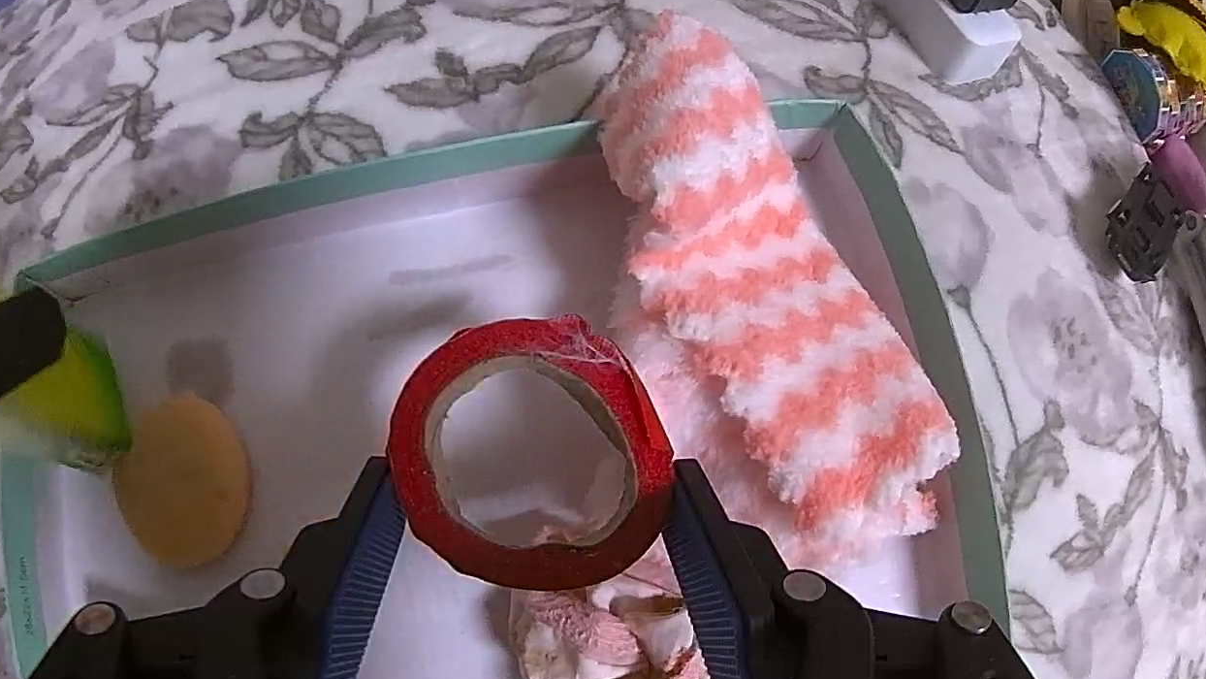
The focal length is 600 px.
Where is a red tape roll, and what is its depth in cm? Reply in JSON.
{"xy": [560, 349], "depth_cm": 11.5}
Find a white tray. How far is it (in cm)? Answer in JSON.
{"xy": [323, 283], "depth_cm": 17.8}
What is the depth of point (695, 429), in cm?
12.4
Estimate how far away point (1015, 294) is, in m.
0.16
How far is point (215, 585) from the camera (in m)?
0.15
